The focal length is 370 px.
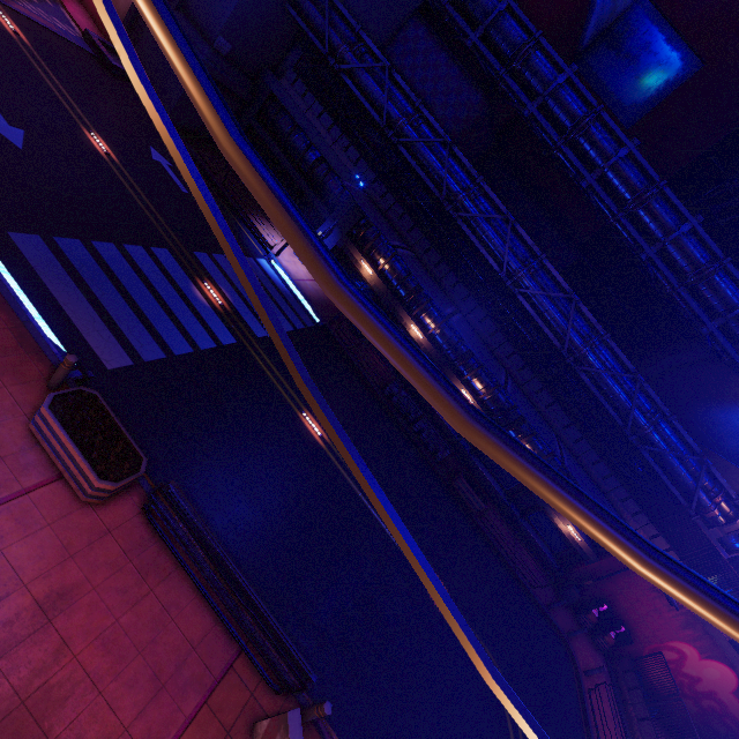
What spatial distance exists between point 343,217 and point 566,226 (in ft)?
60.1

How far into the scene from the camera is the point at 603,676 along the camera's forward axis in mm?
20203

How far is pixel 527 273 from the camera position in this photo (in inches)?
739

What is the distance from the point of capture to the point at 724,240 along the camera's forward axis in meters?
35.9

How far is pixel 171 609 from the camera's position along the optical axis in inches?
286

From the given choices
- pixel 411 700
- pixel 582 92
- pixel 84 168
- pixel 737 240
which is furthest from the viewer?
pixel 737 240

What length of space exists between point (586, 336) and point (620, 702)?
19.5 meters

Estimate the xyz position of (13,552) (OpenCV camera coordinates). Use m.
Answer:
(-5.89, 3.02, 6.11)

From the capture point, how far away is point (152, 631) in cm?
686

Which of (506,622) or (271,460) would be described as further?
(506,622)

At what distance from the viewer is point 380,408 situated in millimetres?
19812

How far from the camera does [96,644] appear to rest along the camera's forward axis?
6.19 m

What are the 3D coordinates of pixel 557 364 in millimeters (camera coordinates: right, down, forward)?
(10934, -303, 21531)

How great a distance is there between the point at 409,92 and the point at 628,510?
25.5 m

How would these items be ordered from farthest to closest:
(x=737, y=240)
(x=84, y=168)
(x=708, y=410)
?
1. (x=737, y=240)
2. (x=708, y=410)
3. (x=84, y=168)

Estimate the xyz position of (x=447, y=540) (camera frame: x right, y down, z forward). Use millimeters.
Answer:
(3556, 7824, 16859)

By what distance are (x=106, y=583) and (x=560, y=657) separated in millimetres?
21024

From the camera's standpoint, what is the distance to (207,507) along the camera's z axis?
927 cm

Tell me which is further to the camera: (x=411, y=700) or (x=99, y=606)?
(x=411, y=700)

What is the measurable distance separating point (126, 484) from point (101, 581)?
171cm

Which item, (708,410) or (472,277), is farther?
(708,410)

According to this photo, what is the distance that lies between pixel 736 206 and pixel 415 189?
2431 centimetres

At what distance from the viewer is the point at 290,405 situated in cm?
1418
